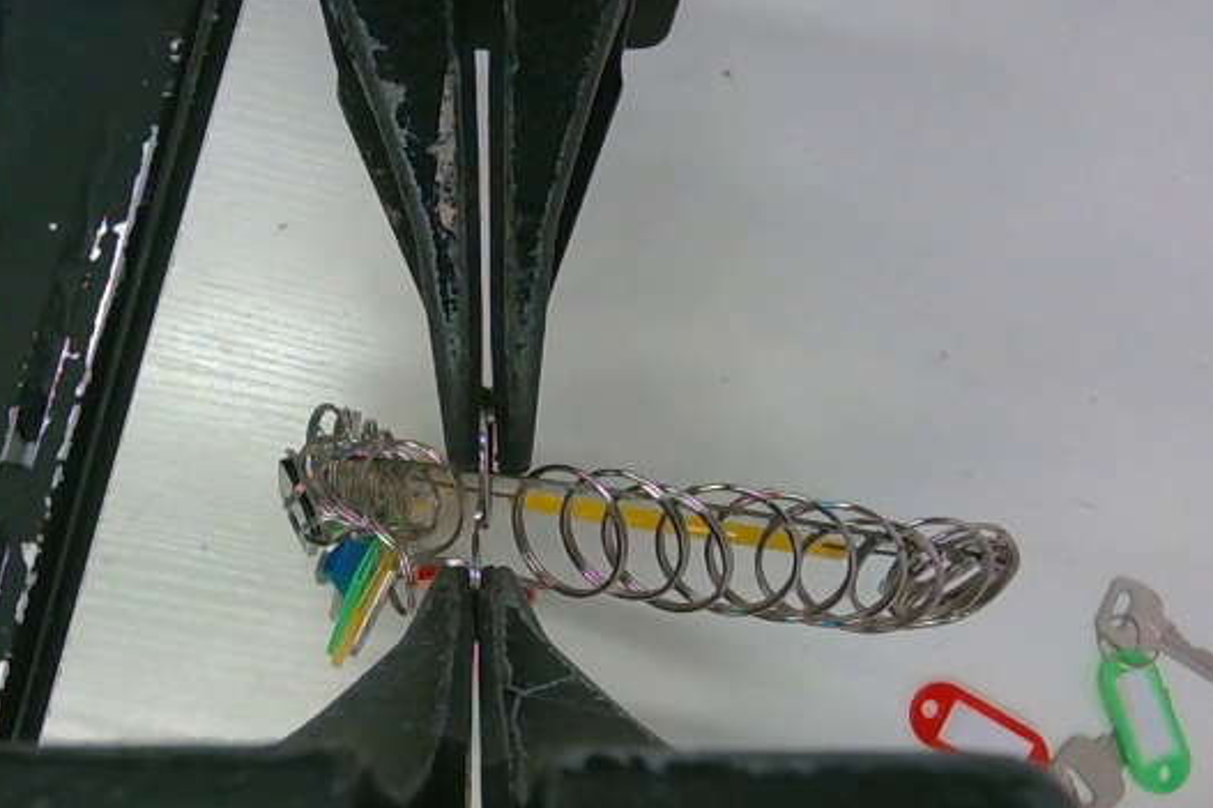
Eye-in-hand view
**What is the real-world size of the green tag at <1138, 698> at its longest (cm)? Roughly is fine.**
5

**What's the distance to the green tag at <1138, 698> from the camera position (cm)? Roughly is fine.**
30

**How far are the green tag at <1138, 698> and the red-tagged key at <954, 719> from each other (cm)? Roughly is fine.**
7

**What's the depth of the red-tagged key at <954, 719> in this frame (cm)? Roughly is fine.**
29

